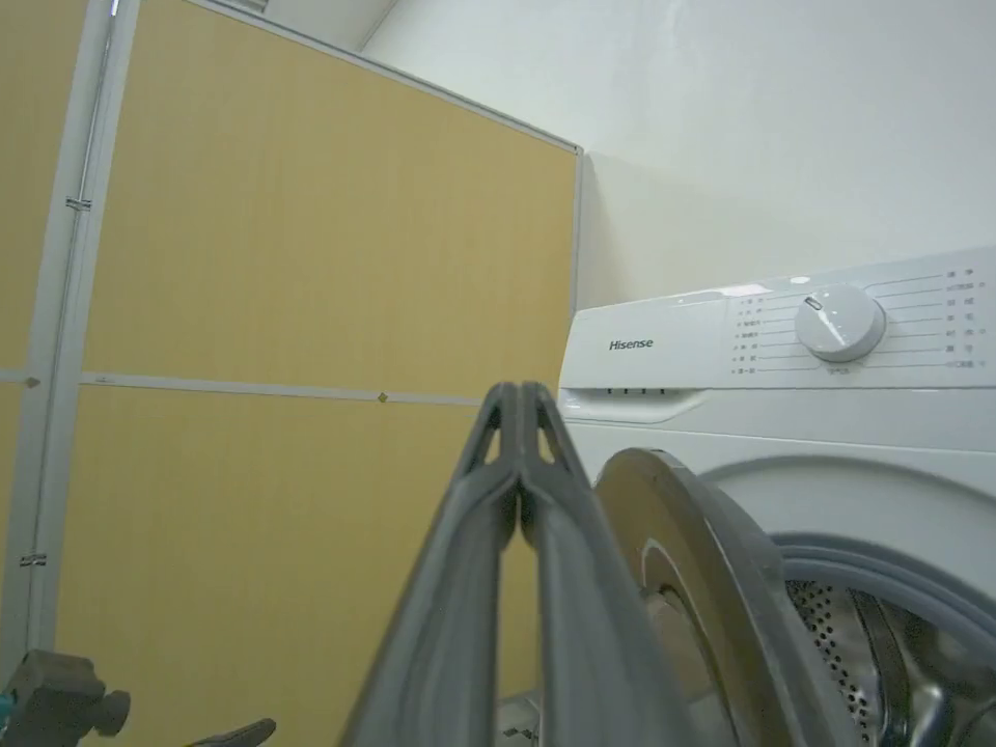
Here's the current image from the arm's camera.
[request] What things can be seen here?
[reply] Washing machine, gripper, yellowish panels with grey frames, white wall
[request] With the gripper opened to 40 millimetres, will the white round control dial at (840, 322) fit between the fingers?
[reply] no
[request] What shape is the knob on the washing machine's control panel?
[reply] Round
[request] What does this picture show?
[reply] A gripper points upward in front of a white front-loading washing machine with its door open, beside yellowish panels and a white wall.
